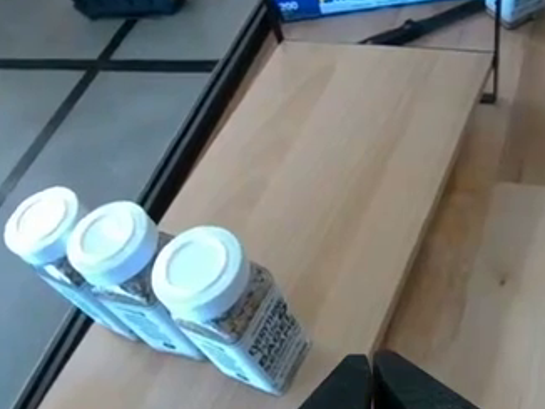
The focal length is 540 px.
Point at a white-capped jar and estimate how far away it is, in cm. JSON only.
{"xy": [219, 294], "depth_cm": 23.6}
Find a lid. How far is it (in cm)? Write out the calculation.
Pixel: (112, 246)
Endpoints: (80, 271), (146, 215)
Size in pixels = sqrt((146 - 80)^2 + (271 - 215)^2) = 87 px
True size: about 4.2 cm
Depth = focal length * true size / size in pixels = 540 * 4.2 / 87 = 26.1 cm
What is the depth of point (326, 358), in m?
0.32
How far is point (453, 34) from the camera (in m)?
0.52
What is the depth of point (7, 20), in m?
2.65
